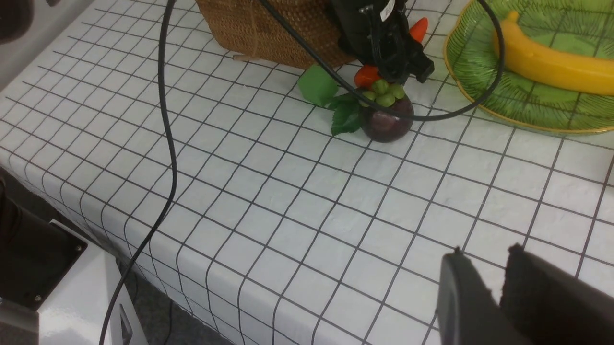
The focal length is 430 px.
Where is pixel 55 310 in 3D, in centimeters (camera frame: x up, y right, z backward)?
(-15.9, -31.9, -53.5)

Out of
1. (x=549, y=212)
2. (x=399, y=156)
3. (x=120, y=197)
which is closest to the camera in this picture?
(x=549, y=212)

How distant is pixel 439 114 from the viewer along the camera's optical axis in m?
0.517

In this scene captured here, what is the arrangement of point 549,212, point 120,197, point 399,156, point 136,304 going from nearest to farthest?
point 549,212
point 399,156
point 120,197
point 136,304

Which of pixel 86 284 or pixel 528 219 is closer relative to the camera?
pixel 528 219

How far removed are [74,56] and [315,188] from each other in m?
0.597

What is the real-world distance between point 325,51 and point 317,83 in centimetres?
5.3

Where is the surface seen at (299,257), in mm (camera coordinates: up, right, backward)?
(-84, -19, -470)

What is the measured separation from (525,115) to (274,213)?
30.1 cm

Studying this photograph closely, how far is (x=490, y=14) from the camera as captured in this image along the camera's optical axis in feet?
1.726

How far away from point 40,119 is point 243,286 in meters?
0.522

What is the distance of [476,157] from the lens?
1.554ft

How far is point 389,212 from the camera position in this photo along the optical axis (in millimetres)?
468

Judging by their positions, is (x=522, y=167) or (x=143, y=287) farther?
(x=143, y=287)

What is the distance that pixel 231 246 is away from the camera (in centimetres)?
50.1

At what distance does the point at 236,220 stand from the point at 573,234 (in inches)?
13.85

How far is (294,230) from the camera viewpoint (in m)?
0.489

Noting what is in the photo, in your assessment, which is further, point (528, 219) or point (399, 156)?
point (399, 156)

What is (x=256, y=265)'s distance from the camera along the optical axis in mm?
479

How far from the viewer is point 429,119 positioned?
507 mm

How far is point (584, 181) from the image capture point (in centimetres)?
42.9

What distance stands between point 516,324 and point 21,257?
559 millimetres

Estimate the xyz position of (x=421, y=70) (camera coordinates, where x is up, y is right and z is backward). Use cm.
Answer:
(11.9, 11.3, -46.9)
